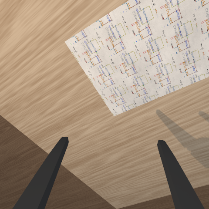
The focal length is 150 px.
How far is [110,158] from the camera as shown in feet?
1.604

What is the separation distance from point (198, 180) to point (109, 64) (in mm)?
507

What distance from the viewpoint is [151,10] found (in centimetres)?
26.6

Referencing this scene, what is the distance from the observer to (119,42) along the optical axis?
0.302 metres

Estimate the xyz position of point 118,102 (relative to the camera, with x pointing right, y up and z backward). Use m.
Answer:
(0.035, 0.006, -0.375)

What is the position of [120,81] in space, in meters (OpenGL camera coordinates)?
(0.038, 0.054, -0.345)

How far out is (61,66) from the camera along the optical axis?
345 mm

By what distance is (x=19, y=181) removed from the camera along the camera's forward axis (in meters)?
2.099

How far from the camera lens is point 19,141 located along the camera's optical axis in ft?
5.522

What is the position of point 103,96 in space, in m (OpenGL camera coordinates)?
(-0.002, 0.019, -0.372)

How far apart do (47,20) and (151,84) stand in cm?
25.2

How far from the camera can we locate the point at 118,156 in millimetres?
479

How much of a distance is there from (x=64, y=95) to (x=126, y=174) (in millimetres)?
350

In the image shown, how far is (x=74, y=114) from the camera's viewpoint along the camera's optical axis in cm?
41.1

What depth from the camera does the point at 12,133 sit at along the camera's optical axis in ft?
5.355

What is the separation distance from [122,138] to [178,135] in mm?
159

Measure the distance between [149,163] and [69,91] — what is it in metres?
0.340
